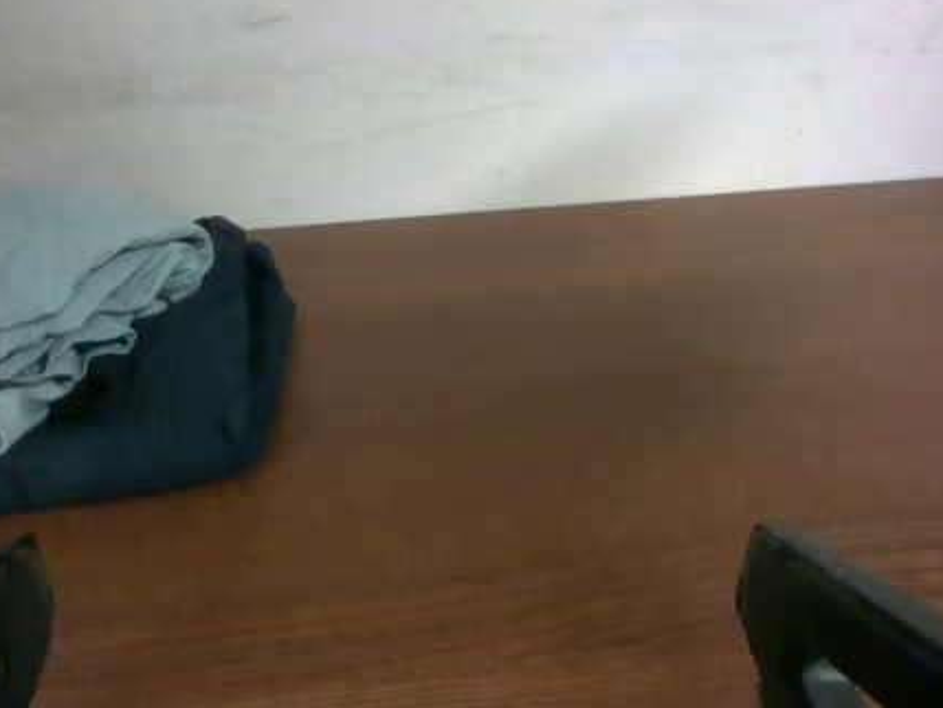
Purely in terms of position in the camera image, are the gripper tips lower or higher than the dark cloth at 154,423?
lower

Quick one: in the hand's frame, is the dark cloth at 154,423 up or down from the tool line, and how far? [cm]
down 12.0 centimetres

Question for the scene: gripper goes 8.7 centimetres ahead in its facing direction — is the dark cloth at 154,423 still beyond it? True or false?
true

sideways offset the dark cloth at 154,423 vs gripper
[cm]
left 11.4 centimetres

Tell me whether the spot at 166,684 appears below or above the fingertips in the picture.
below

